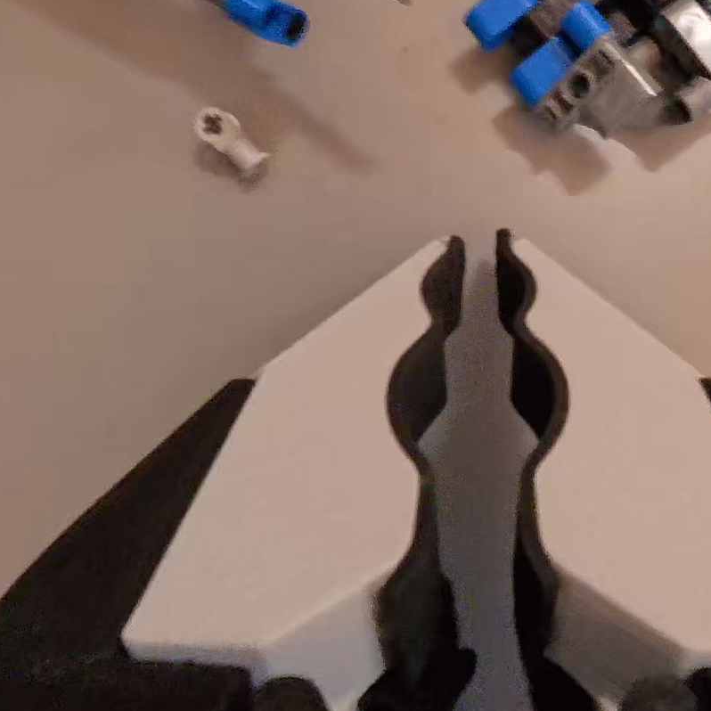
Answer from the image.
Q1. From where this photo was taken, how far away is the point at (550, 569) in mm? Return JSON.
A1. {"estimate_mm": 70}

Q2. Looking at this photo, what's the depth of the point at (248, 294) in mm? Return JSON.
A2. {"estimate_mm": 166}

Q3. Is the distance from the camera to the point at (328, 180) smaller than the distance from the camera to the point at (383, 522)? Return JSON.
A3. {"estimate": false}

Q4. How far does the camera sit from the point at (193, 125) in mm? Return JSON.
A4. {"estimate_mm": 169}

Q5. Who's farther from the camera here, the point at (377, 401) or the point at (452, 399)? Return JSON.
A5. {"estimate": "point at (452, 399)"}

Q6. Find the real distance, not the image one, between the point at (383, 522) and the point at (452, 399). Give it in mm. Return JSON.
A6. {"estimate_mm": 84}

